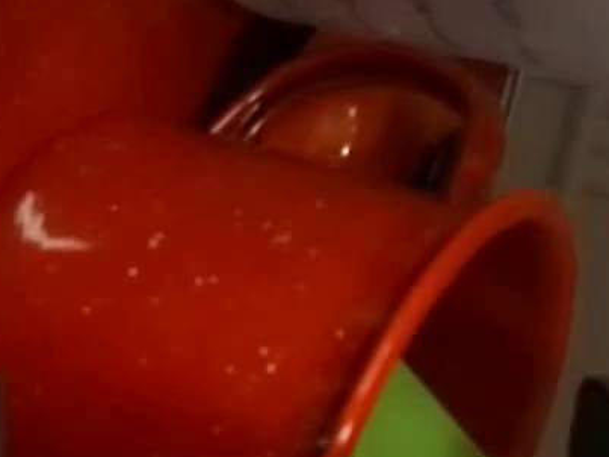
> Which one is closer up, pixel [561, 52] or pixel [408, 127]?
Going with pixel [561, 52].
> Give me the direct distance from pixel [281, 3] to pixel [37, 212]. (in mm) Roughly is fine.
That's roughly 67 mm.
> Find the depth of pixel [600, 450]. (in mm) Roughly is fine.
Close to 165 mm.
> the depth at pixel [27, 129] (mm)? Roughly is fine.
It's 204 mm away.
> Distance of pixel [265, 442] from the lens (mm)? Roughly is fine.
Approximately 167 mm.
